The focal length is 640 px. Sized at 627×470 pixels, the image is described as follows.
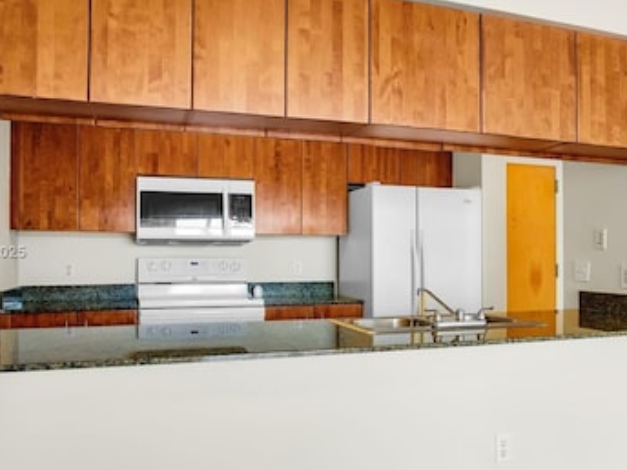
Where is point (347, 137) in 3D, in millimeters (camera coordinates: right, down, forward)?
(149, -414, 2752)

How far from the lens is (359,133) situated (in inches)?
106

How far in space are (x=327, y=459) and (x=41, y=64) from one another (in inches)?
63.2

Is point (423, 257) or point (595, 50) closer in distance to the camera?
point (595, 50)

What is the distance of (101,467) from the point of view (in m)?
2.06

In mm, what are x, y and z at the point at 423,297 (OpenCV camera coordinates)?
(798, 453, 4566)

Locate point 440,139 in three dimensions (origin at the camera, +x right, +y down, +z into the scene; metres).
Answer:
(0.55, -0.42, 2.77)

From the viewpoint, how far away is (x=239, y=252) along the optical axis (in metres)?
4.89

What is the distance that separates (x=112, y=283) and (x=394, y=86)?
292cm

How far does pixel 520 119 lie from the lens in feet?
8.71

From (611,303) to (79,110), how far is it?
8.94ft

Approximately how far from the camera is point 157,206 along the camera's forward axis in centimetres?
445

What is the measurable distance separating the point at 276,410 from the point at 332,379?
8.8 inches

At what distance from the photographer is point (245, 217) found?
4589 millimetres

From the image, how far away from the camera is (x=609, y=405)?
2662 mm

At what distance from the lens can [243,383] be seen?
7.16 feet

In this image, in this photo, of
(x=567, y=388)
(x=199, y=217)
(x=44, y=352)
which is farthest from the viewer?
(x=199, y=217)

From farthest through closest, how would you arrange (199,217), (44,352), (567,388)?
1. (199,217)
2. (567,388)
3. (44,352)

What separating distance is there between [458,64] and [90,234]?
3.04 m

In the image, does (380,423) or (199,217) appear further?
(199,217)

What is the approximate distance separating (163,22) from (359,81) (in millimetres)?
717

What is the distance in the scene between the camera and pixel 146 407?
210 cm

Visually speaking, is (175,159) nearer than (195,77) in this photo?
No
